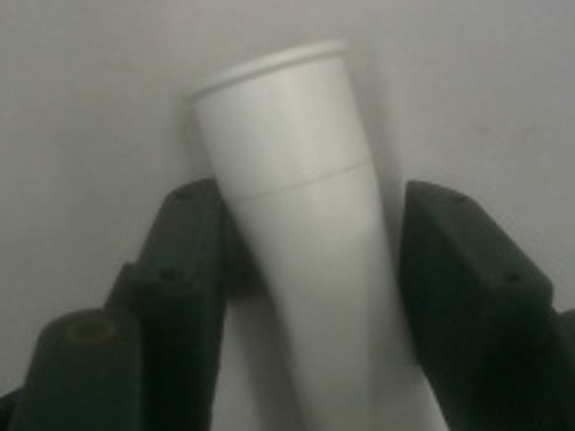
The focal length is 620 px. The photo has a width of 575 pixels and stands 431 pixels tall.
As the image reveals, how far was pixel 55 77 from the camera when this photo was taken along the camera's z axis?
10.3 centimetres

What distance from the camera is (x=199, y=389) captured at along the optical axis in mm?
69

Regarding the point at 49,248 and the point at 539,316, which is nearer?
the point at 539,316

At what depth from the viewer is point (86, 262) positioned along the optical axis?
0.106 meters

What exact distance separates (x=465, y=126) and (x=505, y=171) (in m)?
0.011

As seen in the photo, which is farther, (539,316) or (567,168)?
(567,168)

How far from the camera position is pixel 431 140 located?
0.113 metres

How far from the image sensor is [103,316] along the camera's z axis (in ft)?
0.217

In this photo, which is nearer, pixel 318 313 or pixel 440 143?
pixel 318 313

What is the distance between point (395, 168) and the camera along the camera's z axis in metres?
0.112

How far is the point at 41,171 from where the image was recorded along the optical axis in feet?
0.340

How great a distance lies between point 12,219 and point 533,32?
0.100 metres

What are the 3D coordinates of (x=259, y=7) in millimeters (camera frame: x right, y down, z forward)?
(-5, -37, 107)

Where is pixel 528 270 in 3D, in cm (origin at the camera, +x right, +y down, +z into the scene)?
(2.7, 0.6, 7.2)

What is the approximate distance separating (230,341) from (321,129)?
0.046m

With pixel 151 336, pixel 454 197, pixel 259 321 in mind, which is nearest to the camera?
pixel 151 336

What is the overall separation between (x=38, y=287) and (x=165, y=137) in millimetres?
34

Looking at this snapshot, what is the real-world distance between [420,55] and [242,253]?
0.049 meters

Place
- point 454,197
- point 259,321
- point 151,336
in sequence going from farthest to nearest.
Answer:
point 259,321, point 454,197, point 151,336

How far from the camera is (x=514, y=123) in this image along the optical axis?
11.5 cm

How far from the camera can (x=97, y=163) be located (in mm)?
105

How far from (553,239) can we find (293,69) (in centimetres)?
6.6

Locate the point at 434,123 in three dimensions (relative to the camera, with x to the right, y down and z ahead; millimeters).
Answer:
(27, -17, 113)
